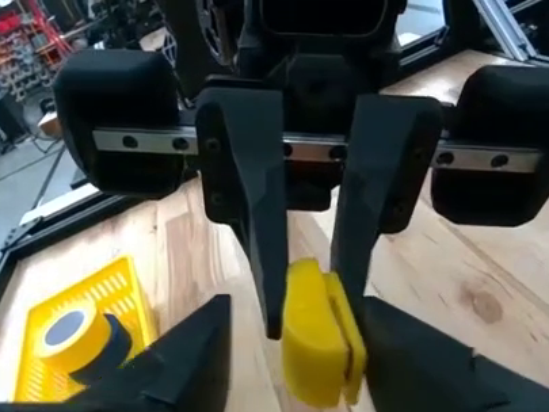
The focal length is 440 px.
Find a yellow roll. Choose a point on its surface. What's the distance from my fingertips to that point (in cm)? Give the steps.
Where the fingertips would meet: at (297, 324), depth ≈ 11.0 cm
Yellow roll: at (73, 338), depth ≈ 35.8 cm
Forward = object depth - fingertip depth = 35.8 - 11.0 = 24.8 cm
Right of the fingertips ≈ -16.0 cm
Down from the fingertips ≈ 5.5 cm
Total distance = √(forward² + right² + down²) = √(24.8² + (-16.0)² + 5.5²) = 30.0 cm
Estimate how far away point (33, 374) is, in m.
0.356
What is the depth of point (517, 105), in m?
0.143
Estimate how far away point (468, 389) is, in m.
0.062
